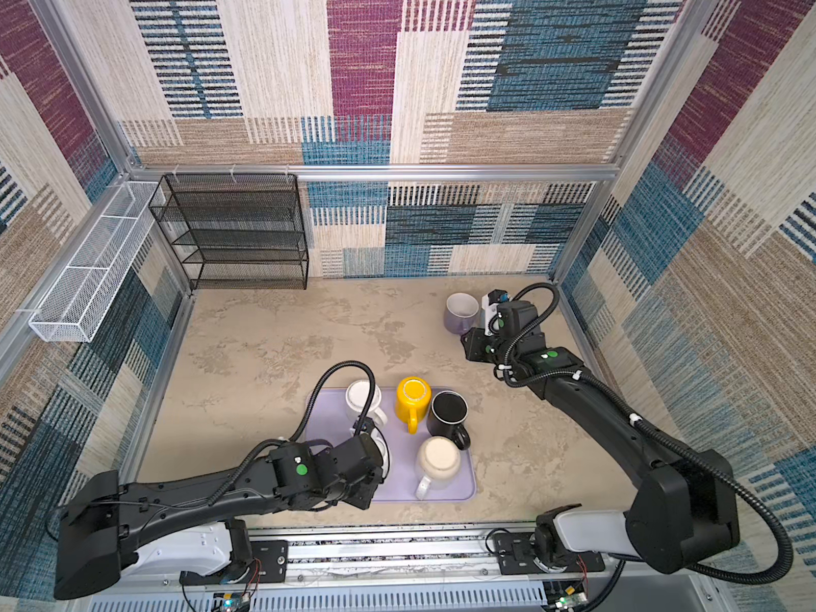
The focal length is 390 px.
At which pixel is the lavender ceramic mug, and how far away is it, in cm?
(461, 309), 110.6 cm
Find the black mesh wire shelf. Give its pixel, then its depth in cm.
(227, 231), 112.6 cm
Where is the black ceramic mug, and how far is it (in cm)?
(449, 409), 84.8 cm
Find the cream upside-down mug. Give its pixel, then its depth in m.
(439, 457), 0.788 m
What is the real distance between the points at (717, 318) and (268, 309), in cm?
103.9
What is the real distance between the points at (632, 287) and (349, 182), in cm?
74.9
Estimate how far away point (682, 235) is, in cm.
78.9
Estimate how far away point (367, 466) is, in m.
0.57
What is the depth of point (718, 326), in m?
0.71
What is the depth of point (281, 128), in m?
0.89
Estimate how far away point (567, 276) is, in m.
1.22
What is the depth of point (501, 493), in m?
0.83
